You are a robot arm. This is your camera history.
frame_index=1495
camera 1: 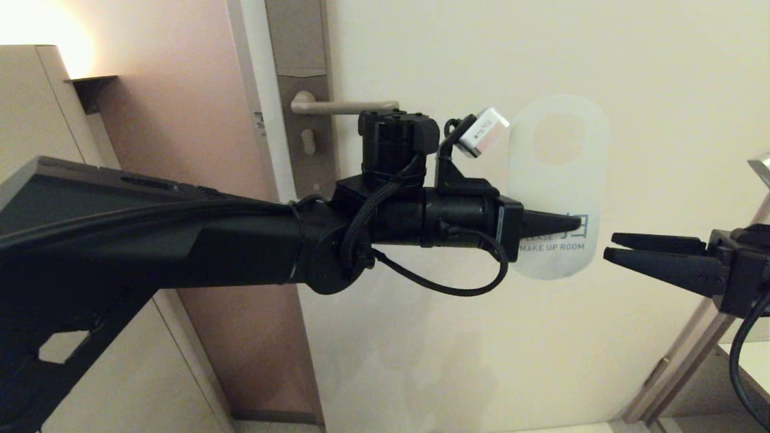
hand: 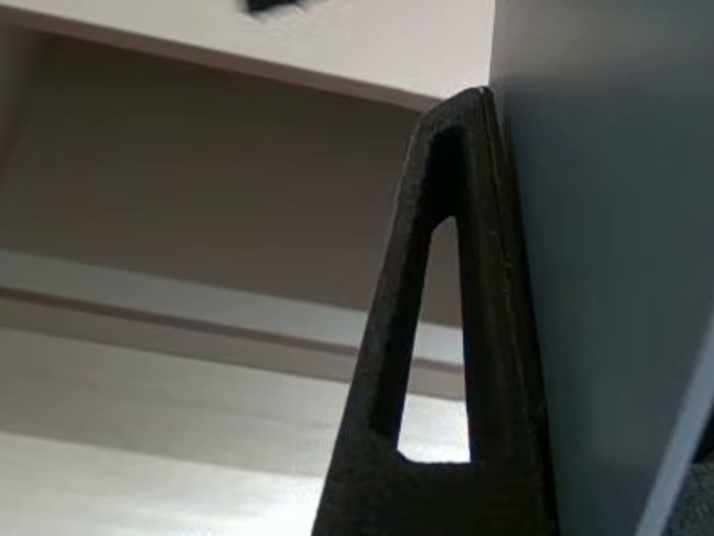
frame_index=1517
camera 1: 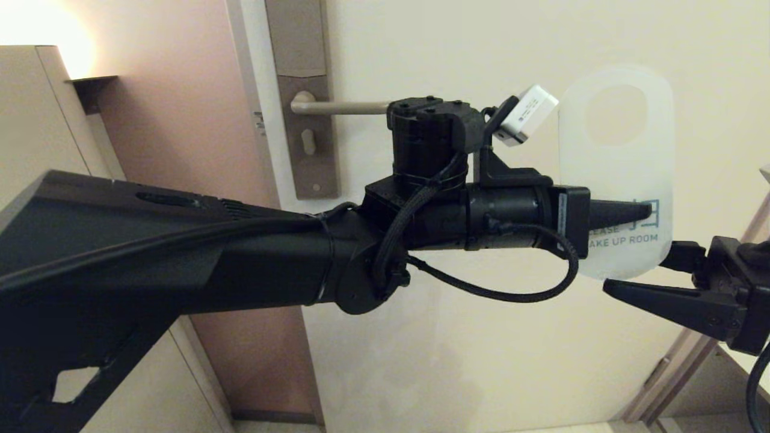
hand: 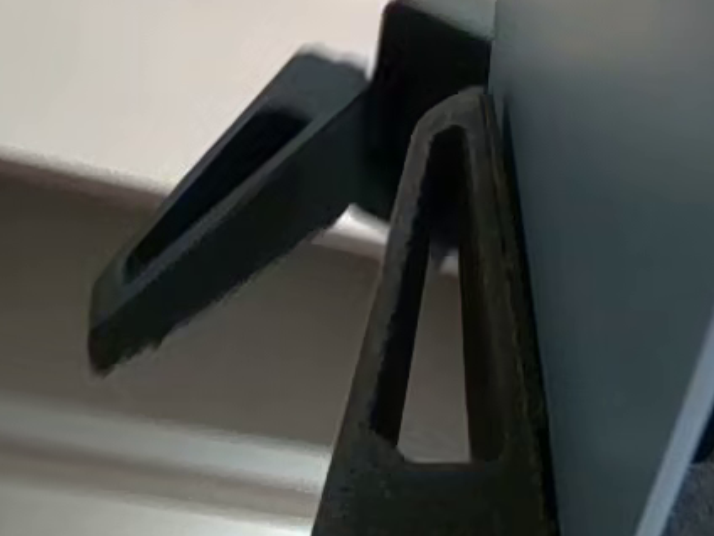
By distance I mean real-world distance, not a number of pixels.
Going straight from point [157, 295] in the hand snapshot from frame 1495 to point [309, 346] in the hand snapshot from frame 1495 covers 162 mm.
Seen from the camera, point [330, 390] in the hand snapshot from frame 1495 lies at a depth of 1173 mm.
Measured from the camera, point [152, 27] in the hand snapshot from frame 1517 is 1035 mm away.
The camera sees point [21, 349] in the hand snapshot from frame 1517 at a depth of 1138 mm.
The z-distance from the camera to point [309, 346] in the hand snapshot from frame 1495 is 1147 mm.
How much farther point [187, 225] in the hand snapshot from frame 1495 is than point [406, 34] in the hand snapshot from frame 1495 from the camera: 220 mm.
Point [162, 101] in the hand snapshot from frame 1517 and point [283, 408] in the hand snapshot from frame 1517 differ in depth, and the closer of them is point [162, 101] in the hand snapshot from frame 1517.
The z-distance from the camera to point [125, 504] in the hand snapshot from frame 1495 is 1041 mm.
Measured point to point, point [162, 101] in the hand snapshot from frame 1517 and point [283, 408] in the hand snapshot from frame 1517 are 386 mm apart.
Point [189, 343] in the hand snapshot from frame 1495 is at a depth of 1135 mm.
